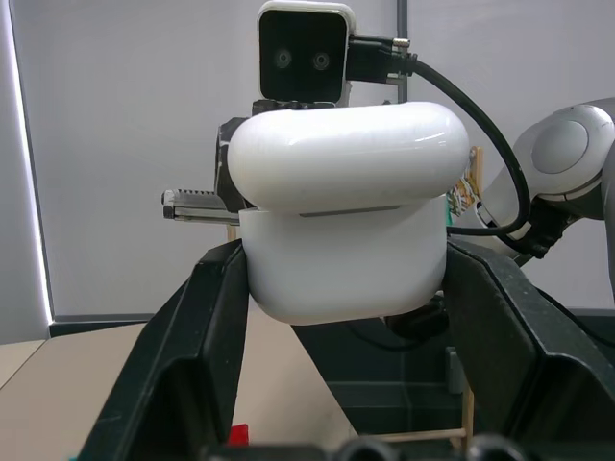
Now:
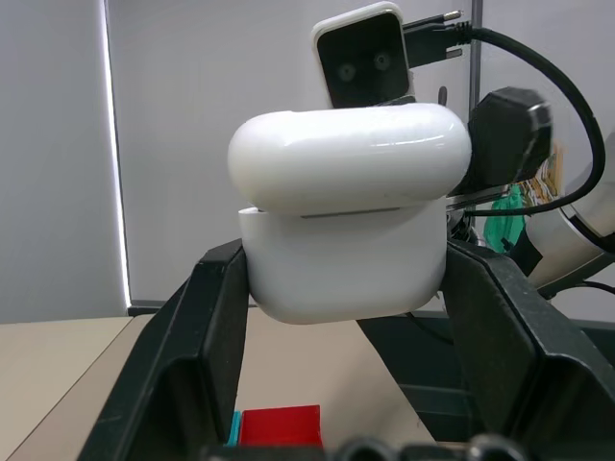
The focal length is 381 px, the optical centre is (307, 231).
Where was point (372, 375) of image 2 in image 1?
[306, 383]
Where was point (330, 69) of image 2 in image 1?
moved
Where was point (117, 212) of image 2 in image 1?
[33, 219]
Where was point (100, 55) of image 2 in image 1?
[5, 43]
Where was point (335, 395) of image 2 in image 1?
[268, 408]
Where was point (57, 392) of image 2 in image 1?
out of view
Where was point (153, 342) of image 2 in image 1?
on the gripper
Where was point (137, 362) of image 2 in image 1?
on the gripper
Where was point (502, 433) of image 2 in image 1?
on the gripper
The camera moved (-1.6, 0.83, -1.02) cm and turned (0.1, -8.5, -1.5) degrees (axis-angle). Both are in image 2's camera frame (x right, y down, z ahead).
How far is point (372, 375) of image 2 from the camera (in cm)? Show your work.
Same point in image 1: (306, 383)
Lens distortion: small
Corrected for the turn = (306, 383) rotated by (-0.1, 8.5, 1.5) degrees = (359, 386)
Disparity in x = 359 − 372 = -13 px
Pixels from centre = 359 − 307 = 52 px
Depth = (focal length × move right − pixels from centre × move ahead) / disparity = (381 × (-1.6) − 52 × (-1.02)) / (-13) = (-609.6 − (-53.04)) / (-13) = -556.56 / (-13) = 42.8 cm
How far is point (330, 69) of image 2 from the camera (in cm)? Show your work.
Same point in image 1: it moved, so can't triangulate
Estimated depth ≈ 18.9 cm
